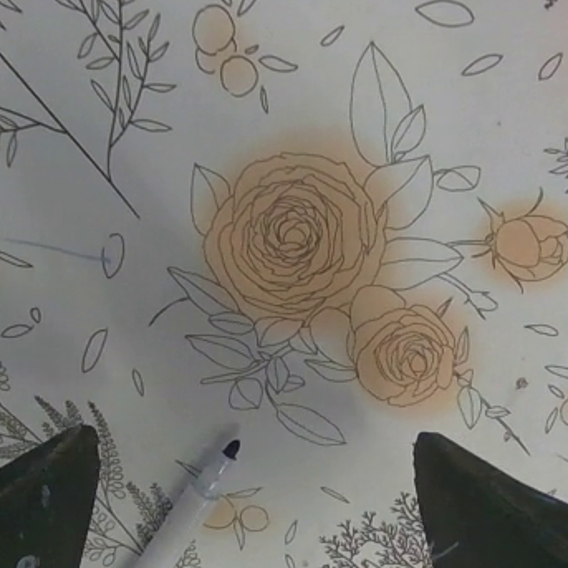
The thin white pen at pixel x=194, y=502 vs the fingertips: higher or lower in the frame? The thin white pen at pixel x=194, y=502 is lower in the frame.
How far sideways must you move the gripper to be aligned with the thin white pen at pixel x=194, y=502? Taken left-right from the claw, the thin white pen at pixel x=194, y=502 is located 1.6 centimeters left.
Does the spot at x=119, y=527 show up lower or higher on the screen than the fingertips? The spot at x=119, y=527 is lower in the image.
